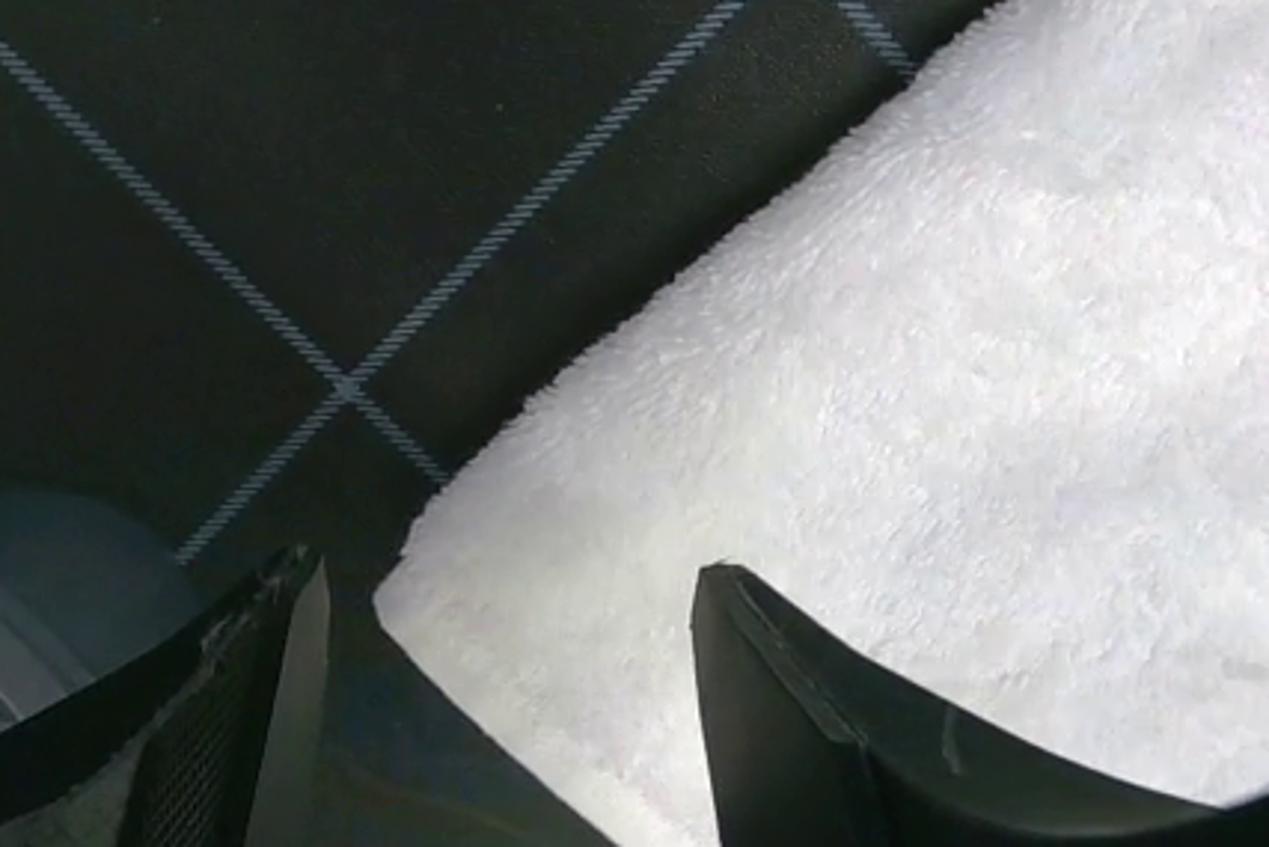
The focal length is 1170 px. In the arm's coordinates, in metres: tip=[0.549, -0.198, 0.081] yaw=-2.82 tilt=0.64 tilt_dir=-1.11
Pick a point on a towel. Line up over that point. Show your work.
Towel: pixel (1068, 307)
Going straight down, the gripper lands at: (545, 458)
Offset right in the picture ≈ 0.085 m
Offset up in the picture ≈ 0.028 m
Picture right, in the arm's axes = (cos(yaw), sin(yaw)) = (cos(-2.82), sin(-2.82)) = (-0.949, -0.316)
Picture up, in the arm's axes = (-sin(yaw), cos(yaw)) = (0.316, -0.949)
Move = offset right · picture right + offset up · picture up = 0.085 · (-0.949, -0.316) + 0.028 · (0.316, -0.949) = (-0.072, -0.053) m
New position = tip + move = (0.549, -0.198) + (-0.072, -0.053) = (0.477, -0.251) m
Length of the move = √((-0.072)² + (-0.053)²) = 0.089 m
Already lined up (within 0.02 m)? 0.089 ≥ 0.02, so no
